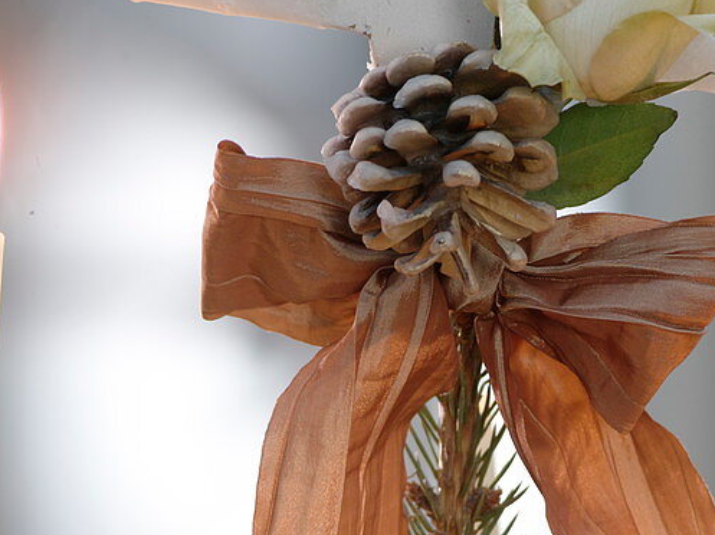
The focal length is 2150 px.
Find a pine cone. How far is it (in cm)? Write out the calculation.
Location: (445, 158)
Edges: (334, 115), (551, 206)
Apparent size = √((551 - 334)² + (206 - 115)²) = 235 px
Physical size ≈ 5.3 cm
Depth = focal length · physical size / apparent size = 2150 · 5.3 / 235 = 48.5 cm
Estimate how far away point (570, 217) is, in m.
0.51
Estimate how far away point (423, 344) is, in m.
0.50
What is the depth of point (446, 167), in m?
0.47
